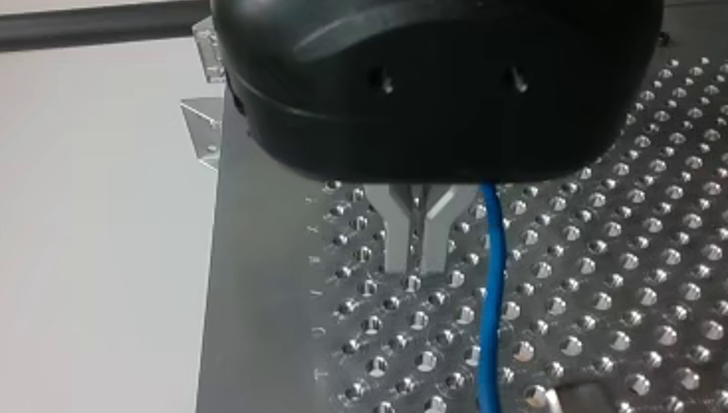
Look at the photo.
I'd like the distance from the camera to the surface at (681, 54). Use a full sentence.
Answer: Along the camera's viewing axis, the surface at (681, 54) is 0.388 m out.
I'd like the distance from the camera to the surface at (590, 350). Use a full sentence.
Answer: Along the camera's viewing axis, the surface at (590, 350) is 0.244 m out.
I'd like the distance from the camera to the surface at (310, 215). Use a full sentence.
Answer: Along the camera's viewing axis, the surface at (310, 215) is 0.303 m out.
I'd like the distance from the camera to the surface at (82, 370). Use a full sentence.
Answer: Along the camera's viewing axis, the surface at (82, 370) is 0.301 m out.
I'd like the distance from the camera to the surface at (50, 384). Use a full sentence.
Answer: Along the camera's viewing axis, the surface at (50, 384) is 0.297 m out.
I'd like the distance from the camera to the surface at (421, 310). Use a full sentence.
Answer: Along the camera's viewing axis, the surface at (421, 310) is 0.261 m out.
